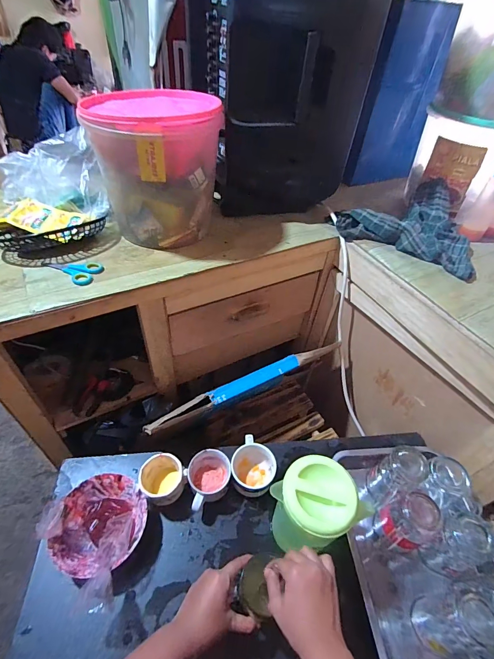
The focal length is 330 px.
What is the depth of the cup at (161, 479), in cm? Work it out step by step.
Edge pixels: (161, 452), (161, 506)
True span ≈ 10.0 cm
Span in the image = 506 − 452 = 54 px
Depth = focal length × true span ÷ span in the image = 330 × 10.0 ÷ 54 = 61.1 cm
